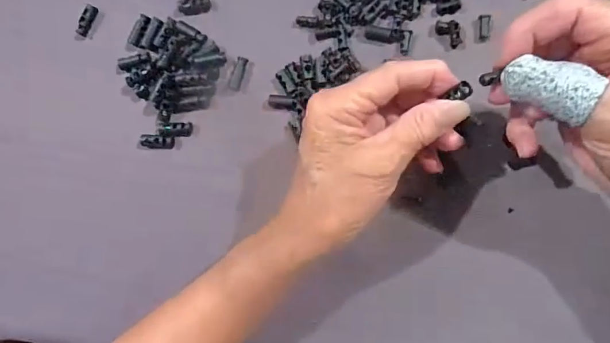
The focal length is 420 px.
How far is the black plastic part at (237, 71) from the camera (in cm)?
31.2
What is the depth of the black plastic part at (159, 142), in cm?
31.6
